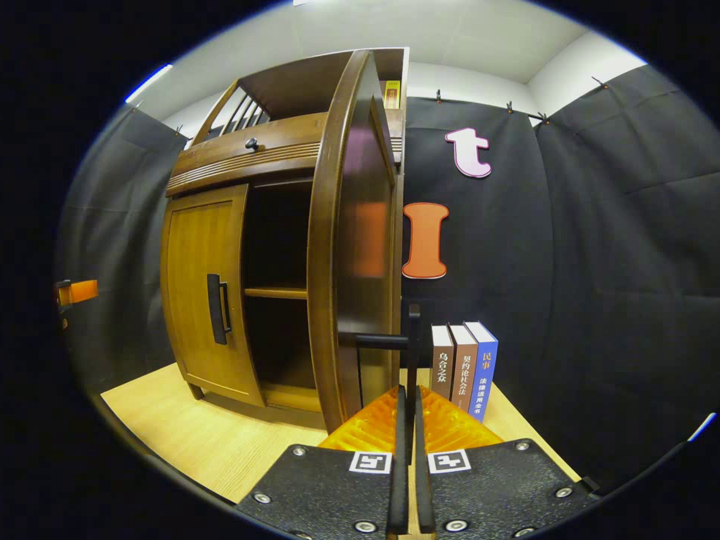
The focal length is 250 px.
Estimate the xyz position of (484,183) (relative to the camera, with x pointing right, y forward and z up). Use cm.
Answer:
(49.2, 81.9, 40.9)

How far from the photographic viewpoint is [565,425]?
0.450 meters

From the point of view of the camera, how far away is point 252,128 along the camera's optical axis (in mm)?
402

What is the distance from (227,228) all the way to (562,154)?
123.5 centimetres

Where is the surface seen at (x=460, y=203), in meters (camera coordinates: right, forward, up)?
(0.386, 0.846, 0.301)

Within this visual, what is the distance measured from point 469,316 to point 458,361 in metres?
0.508

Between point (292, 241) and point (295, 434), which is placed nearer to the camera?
point (295, 434)

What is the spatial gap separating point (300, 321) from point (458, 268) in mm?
613

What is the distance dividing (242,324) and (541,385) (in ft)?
3.569

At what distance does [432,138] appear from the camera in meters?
0.862

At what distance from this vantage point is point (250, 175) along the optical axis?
401 mm

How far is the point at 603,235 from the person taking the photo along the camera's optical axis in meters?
0.482

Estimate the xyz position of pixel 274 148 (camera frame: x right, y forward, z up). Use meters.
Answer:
(-0.179, 0.397, 0.269)

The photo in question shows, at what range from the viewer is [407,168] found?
885 millimetres

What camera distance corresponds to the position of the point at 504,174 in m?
0.795

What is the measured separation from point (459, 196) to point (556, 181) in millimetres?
469

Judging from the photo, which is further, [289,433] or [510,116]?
[510,116]

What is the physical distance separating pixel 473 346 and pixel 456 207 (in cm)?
66.4

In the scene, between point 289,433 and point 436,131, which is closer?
point 289,433

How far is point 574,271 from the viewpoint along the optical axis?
2.030ft

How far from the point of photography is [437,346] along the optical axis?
401 millimetres
